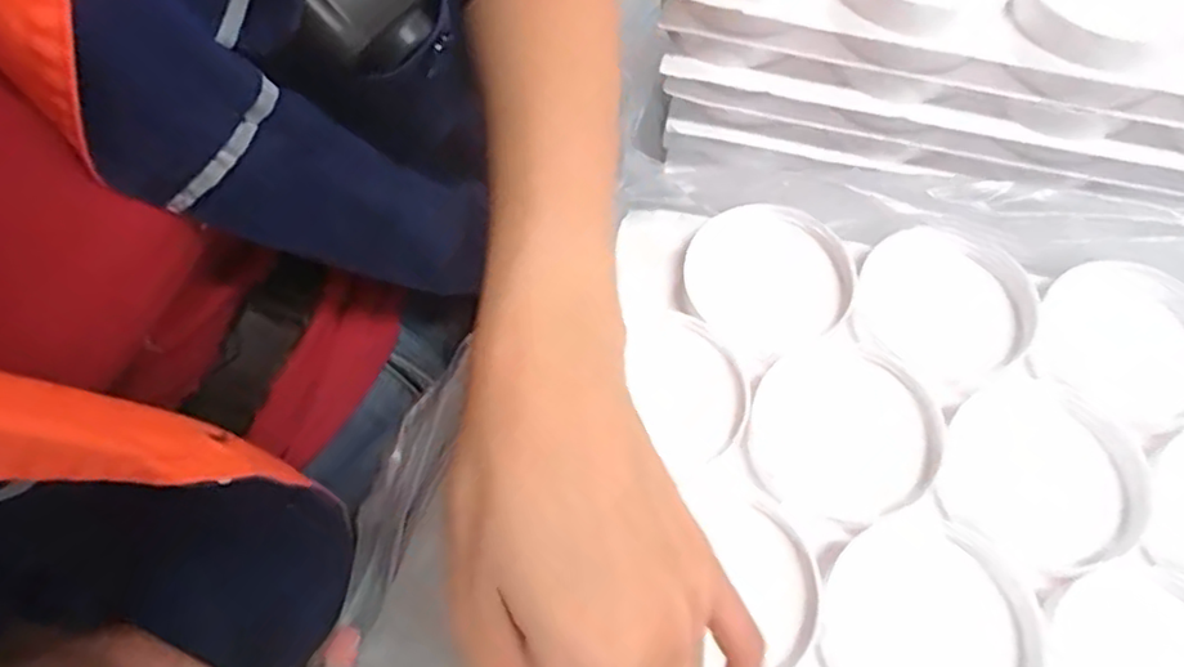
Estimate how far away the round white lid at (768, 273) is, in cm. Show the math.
Edge pixels: (682, 279), (855, 279)
True span ≈ 8.1 cm
Span in pixels = 855 - 682 = 173 px
Focal length ≈ 760 px
Distance from the camera = focal length * true span / span in pixels = 760 * 8.1 / 173 = 35.6 cm
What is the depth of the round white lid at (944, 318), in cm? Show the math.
Edge pixels: (879, 242), (1019, 357)
True span ≈ 8.3 cm
Span in pixels = sqrt((1019 - 879)^2 + (357 - 242)^2) = 181 px
Distance from the camera = focal length * true span / span in pixels = 760 * 8.3 / 181 = 34.9 cm
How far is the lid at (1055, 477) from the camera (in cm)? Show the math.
Edge pixels: (954, 416), (1139, 536)
True span ≈ 9.1 cm
Span in pixels = sqrt((1139 - 954)^2 + (536 - 416)^2) = 221 px
Distance from the camera = focal length * true span / span in pixels = 760 * 9.1 / 221 = 31.3 cm
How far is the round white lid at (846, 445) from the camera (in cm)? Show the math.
Edge pixels: (746, 435), (944, 434)
True span ≈ 8.4 cm
Span in pixels = sqrt((944 - 746)^2 + (435 - 434)^2) = 198 px
Distance from the camera = focal length * true span / span in pixels = 760 * 8.4 / 198 = 32.2 cm
